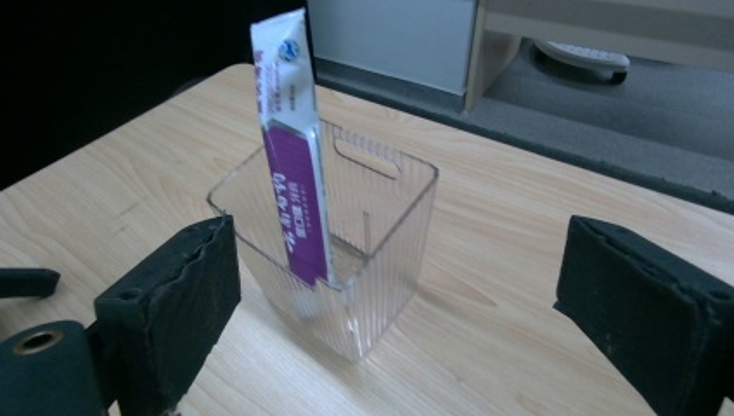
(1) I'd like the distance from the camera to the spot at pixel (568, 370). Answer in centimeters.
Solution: Looks like 24.3 centimeters.
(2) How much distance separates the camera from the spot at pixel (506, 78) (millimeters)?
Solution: It's about 1599 millimeters away.
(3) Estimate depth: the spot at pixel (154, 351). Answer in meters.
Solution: It's about 0.059 meters away.
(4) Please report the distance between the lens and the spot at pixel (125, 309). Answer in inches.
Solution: The spot at pixel (125, 309) sits about 2.2 inches away.
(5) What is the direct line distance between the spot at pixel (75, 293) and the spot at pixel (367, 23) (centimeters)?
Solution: Approximately 142.1 centimeters.
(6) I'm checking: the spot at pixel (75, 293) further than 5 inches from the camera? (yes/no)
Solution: Yes
